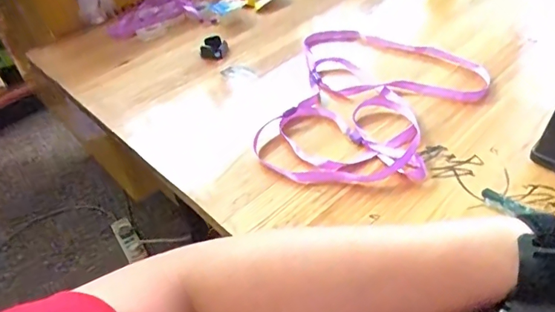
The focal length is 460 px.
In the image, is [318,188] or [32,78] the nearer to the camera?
[318,188]

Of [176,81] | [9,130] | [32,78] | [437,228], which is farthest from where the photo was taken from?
[9,130]

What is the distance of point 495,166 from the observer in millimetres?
399

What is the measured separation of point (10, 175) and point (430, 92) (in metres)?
1.782

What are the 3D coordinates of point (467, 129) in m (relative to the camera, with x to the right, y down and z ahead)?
(0.182, -0.025, 0.443)

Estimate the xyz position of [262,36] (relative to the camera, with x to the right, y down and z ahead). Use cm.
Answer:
(-2.2, -17.4, 67.4)

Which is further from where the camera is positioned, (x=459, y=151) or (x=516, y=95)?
(x=516, y=95)

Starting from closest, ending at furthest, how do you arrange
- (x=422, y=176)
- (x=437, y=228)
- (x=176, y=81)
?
(x=437, y=228), (x=422, y=176), (x=176, y=81)

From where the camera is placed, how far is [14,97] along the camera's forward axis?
199.0 cm

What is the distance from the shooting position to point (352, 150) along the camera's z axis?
0.435 m

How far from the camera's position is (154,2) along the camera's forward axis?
0.778m

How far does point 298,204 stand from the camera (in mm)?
402

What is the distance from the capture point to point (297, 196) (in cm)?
40.8

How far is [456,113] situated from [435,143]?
0.180 feet

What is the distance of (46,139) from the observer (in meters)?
2.070

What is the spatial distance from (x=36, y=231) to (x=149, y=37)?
53.44 inches

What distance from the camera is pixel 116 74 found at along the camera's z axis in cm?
65.8

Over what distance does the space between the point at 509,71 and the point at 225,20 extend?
40.8cm

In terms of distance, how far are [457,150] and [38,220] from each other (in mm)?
1730

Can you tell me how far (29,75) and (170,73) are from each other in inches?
53.64

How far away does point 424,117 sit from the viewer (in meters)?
0.460

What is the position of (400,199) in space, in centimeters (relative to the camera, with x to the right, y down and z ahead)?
(10.3, 3.6, 38.9)

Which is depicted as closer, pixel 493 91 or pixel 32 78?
pixel 493 91
